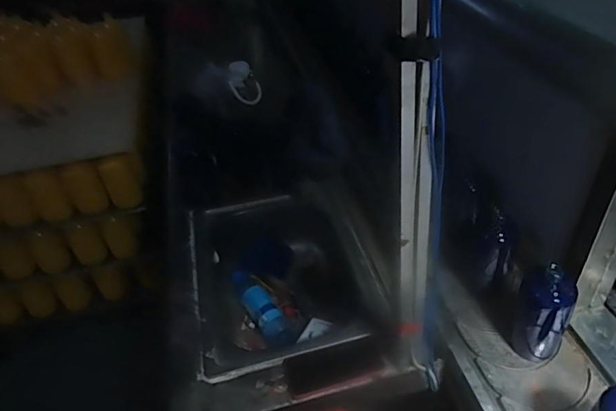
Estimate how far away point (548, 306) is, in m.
0.735
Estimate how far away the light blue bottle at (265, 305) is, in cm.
109.9
